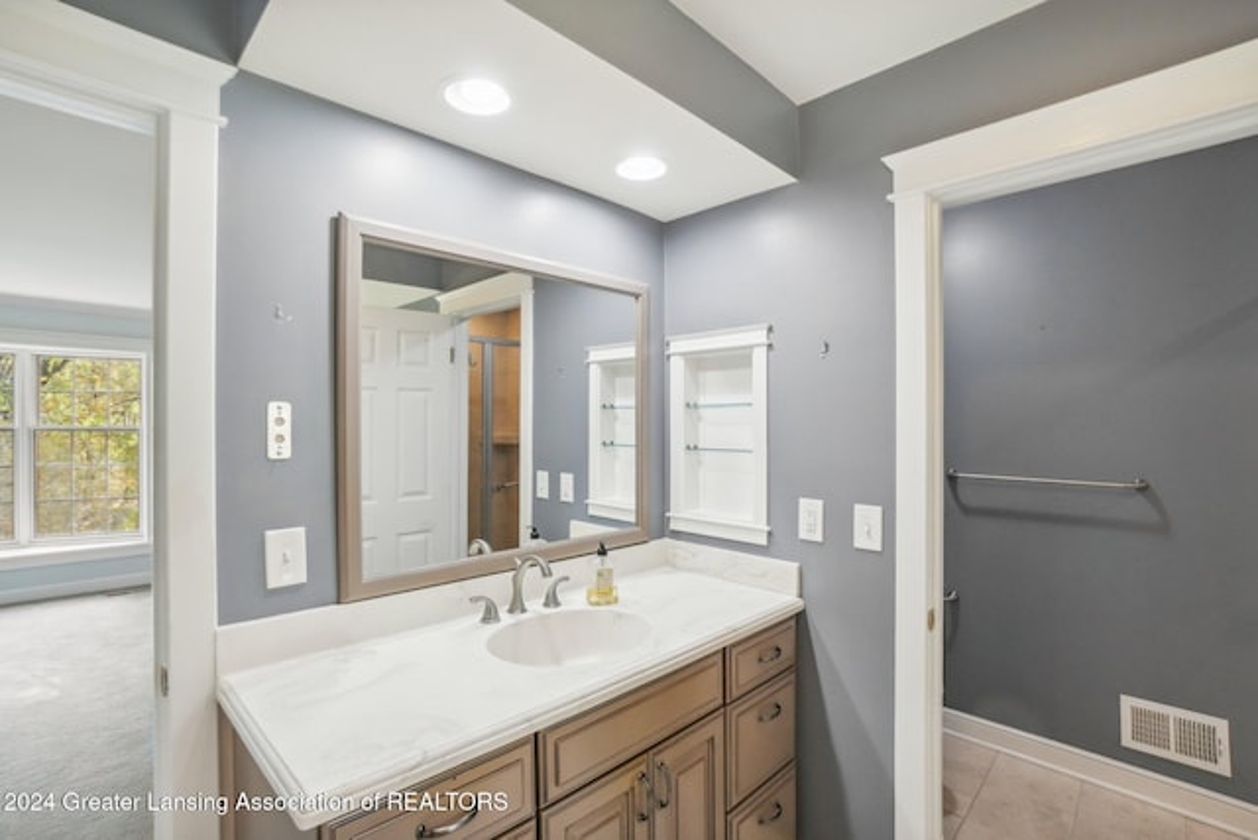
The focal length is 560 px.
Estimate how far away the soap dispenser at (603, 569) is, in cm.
171.5
